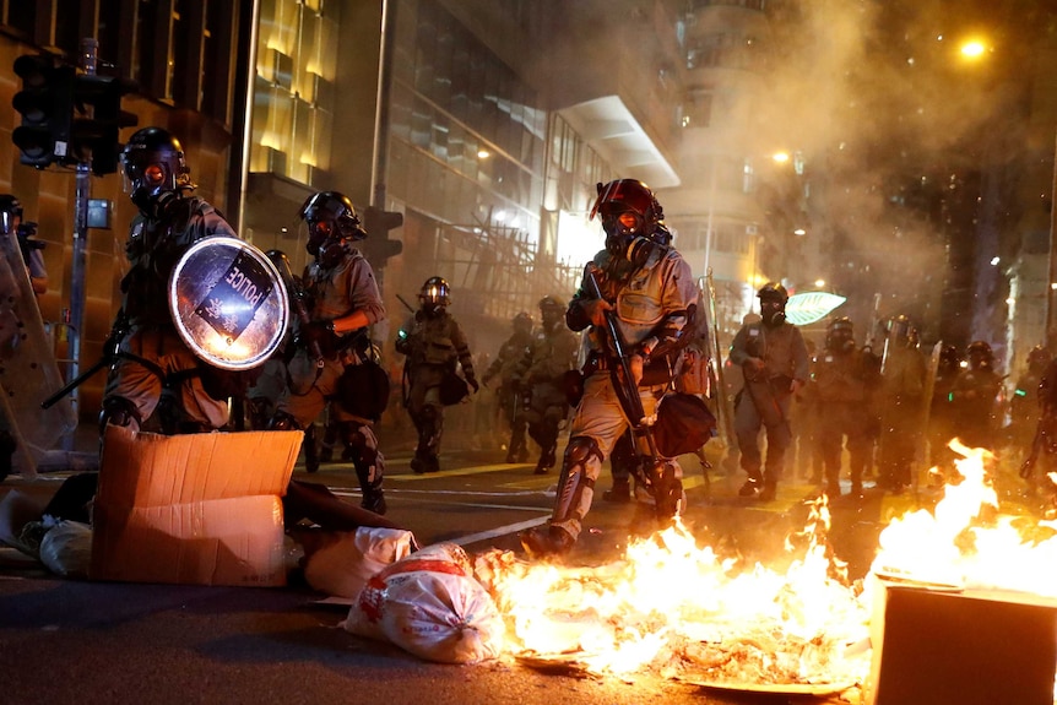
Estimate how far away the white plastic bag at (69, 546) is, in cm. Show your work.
Edge pixels: (66, 520), (67, 577)
Real span ≈ 23.6 cm
Span in the image = sqrt((67 - 66)^2 + (577 - 520)^2) = 57 px
Focal length ≈ 1120 px
Distance from the camera = focal length * real span / span in the image = 1120 * 23.6 / 57 = 463.7 cm
